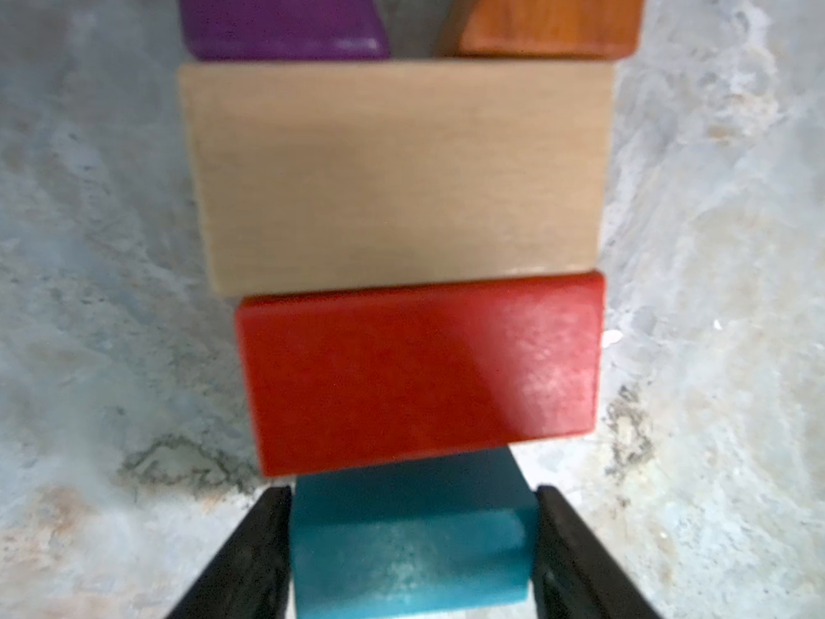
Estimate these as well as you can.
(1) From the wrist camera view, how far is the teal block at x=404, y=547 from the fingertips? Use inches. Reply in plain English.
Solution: Distance from the claw tips to the teal block at x=404, y=547 is estimated at 0.7 inches.
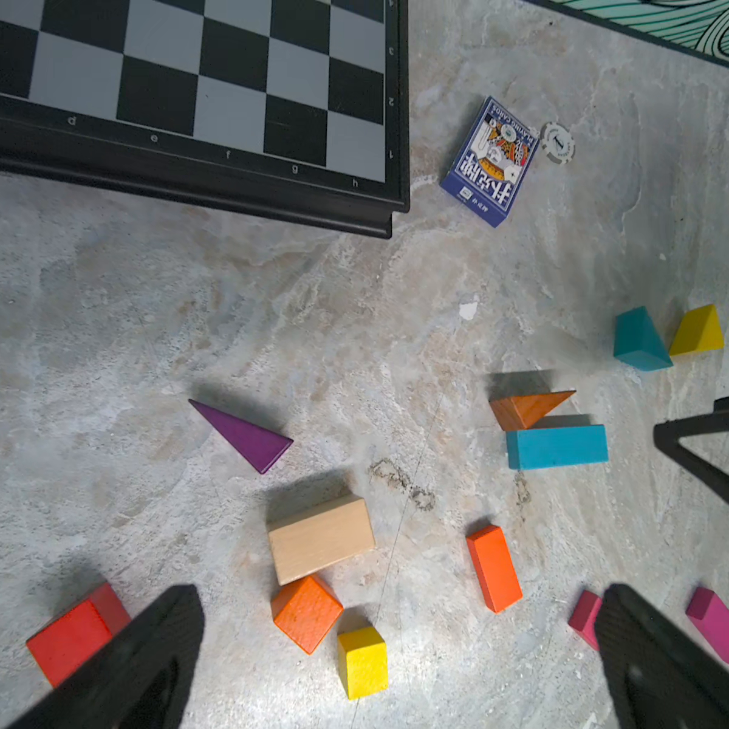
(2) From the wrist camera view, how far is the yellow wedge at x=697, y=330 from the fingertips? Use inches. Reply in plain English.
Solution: Distance from the claw tips to the yellow wedge at x=697, y=330 is estimated at 16.6 inches.
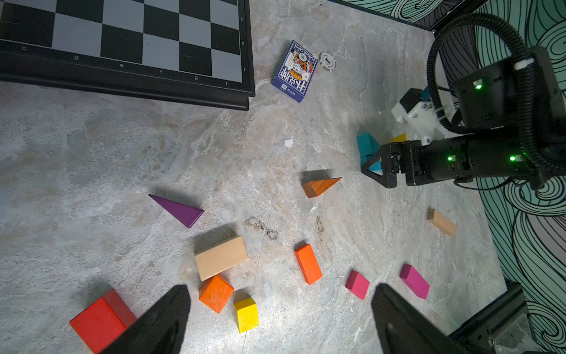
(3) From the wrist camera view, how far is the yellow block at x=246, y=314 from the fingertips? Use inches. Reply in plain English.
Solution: Distance from the claw tips to the yellow block at x=246, y=314 is estimated at 7.2 inches.
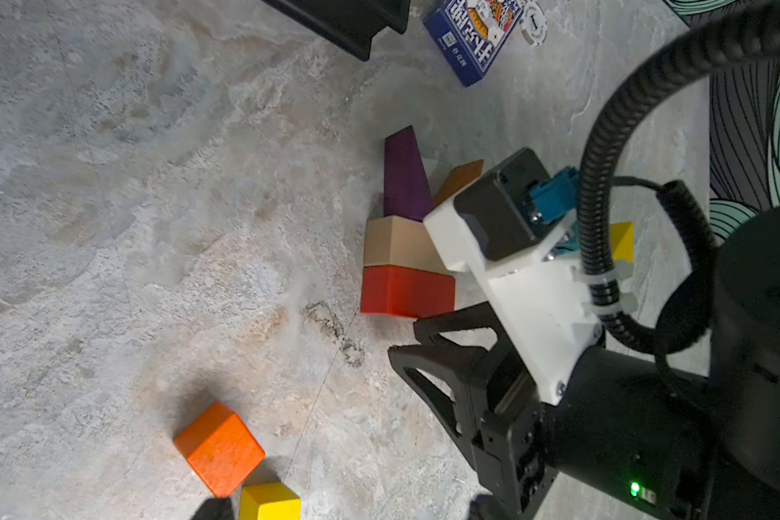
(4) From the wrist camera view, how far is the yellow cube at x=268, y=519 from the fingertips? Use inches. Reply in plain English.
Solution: Distance from the claw tips to the yellow cube at x=268, y=519 is estimated at 6.1 inches.
